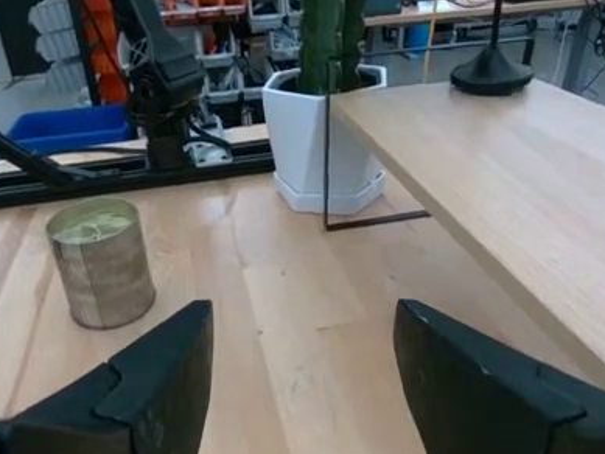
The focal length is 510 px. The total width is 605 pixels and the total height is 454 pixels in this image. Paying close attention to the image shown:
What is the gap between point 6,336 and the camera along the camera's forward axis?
40.7cm

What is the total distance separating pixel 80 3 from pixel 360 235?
91.67 inches

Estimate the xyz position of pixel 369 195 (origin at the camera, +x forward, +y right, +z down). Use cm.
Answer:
(57.9, 7.3, -3.6)

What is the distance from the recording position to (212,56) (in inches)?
81.41

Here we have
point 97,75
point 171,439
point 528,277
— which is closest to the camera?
point 171,439

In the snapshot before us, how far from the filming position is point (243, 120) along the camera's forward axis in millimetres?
2252

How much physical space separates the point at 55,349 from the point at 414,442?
0.285 metres

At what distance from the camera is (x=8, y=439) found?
3.3 centimetres

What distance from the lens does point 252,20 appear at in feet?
6.904

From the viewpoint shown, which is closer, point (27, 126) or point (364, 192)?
point (364, 192)

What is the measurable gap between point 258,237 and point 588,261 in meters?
0.346

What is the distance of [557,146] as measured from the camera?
35.3cm

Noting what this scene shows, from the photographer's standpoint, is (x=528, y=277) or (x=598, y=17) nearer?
(x=528, y=277)

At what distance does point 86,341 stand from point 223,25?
1965mm

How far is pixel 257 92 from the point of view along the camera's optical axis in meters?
2.217

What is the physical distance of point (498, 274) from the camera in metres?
0.242

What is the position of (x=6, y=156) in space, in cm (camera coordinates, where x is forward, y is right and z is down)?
(57.7, -35.8, -8.6)

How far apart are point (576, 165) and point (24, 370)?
41.8cm

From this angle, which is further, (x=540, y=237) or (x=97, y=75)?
(x=97, y=75)

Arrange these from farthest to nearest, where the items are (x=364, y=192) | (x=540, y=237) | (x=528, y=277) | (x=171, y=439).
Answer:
1. (x=364, y=192)
2. (x=540, y=237)
3. (x=528, y=277)
4. (x=171, y=439)

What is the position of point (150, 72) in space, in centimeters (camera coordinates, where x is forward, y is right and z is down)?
(58.1, -18.0, -18.2)

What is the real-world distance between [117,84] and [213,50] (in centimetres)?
64.4

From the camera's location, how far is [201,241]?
0.530m
